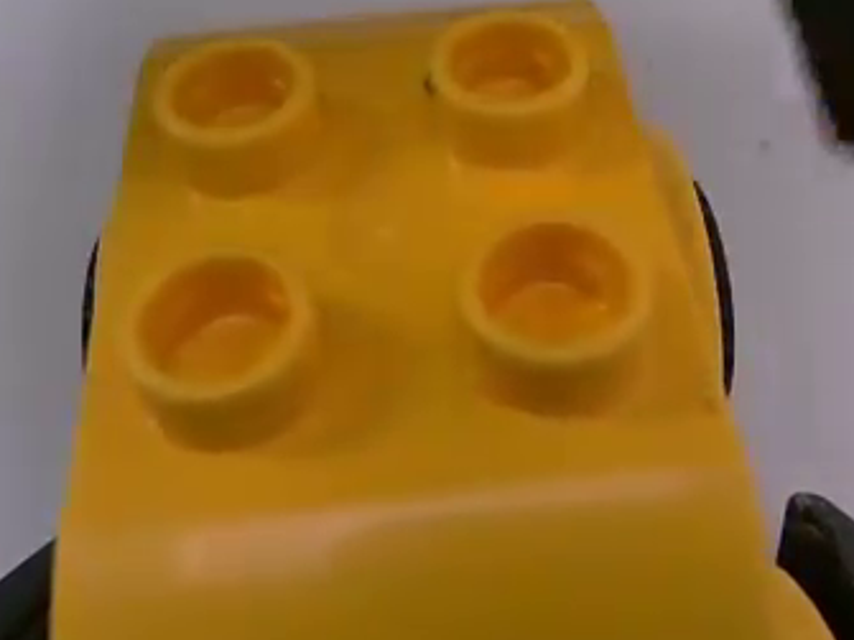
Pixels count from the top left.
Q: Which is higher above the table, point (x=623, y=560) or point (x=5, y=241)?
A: point (x=623, y=560)
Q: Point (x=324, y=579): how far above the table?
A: 0.052 meters
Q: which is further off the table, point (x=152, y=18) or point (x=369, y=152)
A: point (x=369, y=152)
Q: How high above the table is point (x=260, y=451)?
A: 0.053 meters
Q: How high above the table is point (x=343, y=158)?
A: 0.052 meters
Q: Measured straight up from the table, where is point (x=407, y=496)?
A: 0.053 meters
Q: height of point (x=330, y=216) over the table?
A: 0.052 meters
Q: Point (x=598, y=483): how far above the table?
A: 0.053 meters
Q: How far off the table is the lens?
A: 0.104 meters
